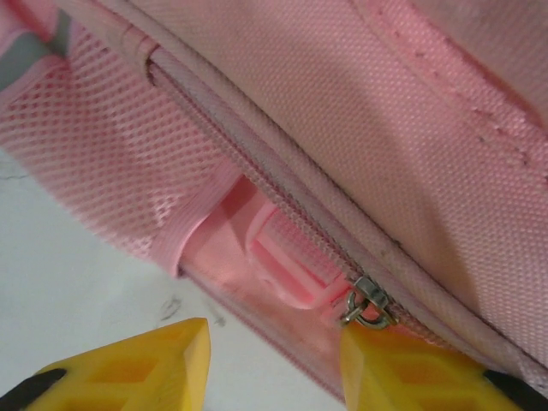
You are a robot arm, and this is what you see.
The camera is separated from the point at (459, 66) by 6cm.
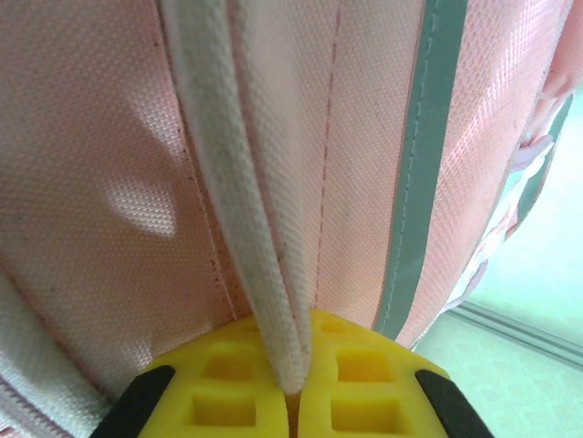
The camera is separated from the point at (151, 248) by 7cm.
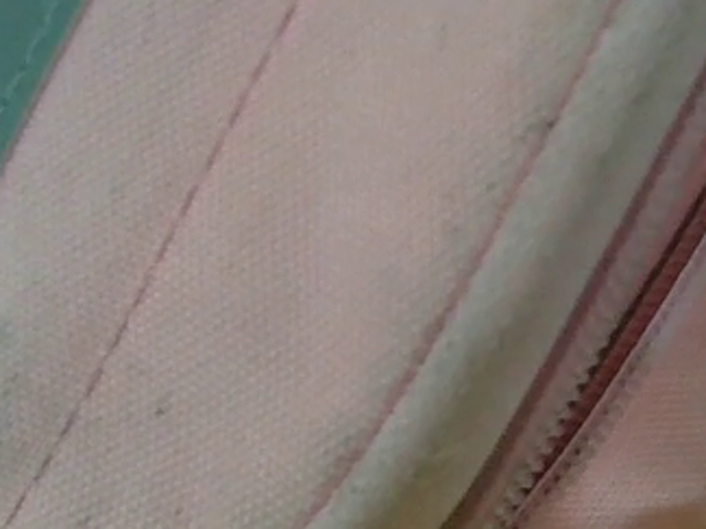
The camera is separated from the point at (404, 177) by 7cm.
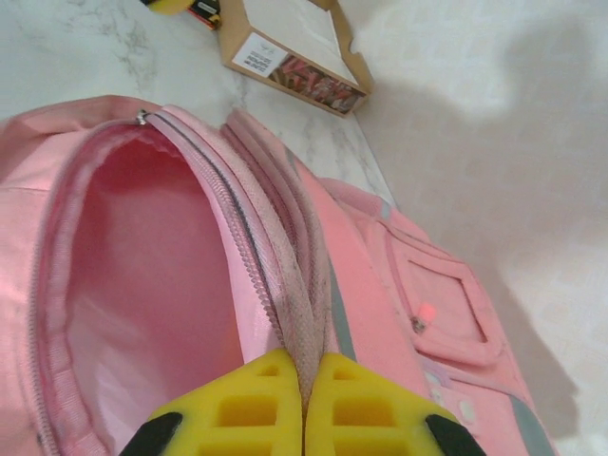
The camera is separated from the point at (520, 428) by 27cm.
